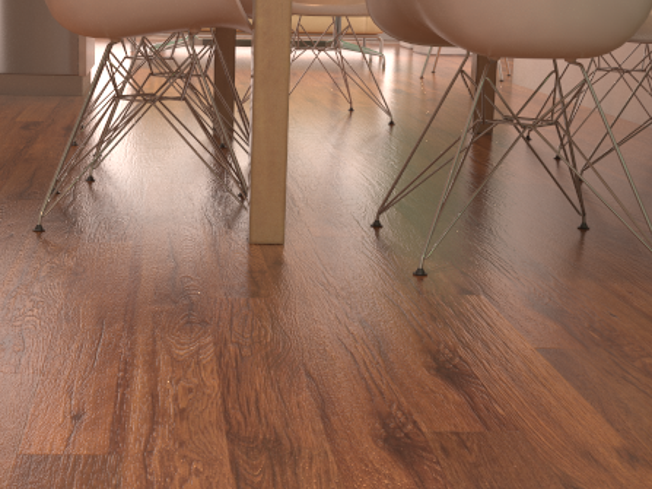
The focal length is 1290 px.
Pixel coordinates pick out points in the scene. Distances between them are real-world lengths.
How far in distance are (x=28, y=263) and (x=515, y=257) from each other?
3.25ft

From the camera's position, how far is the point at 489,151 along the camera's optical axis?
4.32 meters

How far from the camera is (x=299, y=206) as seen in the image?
3.18 m

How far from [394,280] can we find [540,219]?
0.79 meters

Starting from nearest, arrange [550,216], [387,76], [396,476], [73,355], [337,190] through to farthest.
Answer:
[396,476] < [73,355] < [550,216] < [337,190] < [387,76]

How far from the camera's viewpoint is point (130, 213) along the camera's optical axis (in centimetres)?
300

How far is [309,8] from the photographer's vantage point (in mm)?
4841

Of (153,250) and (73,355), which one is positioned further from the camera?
(153,250)

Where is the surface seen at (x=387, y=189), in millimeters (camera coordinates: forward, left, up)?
(3487, -162, 149)

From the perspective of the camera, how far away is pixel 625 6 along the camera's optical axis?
8.08 ft

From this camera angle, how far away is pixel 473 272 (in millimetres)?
2541

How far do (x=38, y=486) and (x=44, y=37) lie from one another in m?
4.49

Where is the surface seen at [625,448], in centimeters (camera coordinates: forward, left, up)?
(162, -36, -25)

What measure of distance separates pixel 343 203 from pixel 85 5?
86 centimetres

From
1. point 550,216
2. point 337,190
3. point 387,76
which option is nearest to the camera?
point 550,216

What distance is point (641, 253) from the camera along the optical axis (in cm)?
278

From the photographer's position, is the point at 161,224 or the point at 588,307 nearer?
the point at 588,307

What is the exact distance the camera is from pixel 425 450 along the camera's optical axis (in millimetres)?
1577

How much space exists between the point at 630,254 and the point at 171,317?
110 cm

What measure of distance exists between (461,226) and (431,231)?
1.65 ft

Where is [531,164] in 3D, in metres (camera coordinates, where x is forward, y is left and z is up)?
(4.05, -0.63, 0.25)

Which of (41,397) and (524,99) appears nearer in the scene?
(41,397)

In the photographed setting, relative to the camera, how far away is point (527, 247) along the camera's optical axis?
2.80 m
